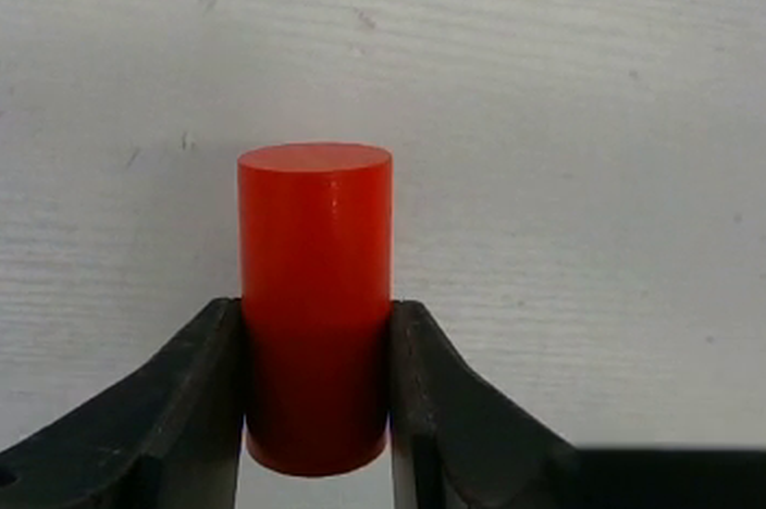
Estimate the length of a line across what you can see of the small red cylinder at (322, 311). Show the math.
Physical span ≈ 2.3 cm
Opposite edges: (242, 311), (390, 311)
Span in pixels = 390 − 242 = 148 px
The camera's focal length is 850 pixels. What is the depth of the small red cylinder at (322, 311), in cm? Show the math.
Depth = focal length × physical span / span in pixels = 850 × 2.3 / 148 = 13.2 cm
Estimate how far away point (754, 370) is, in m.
0.228
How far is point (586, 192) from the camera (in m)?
0.212
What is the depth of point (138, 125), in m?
0.195
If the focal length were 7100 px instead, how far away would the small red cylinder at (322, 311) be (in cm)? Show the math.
Depth = focal length × physical span / span in pixels = 7100 × 2.3 / 148 = 110.3 cm
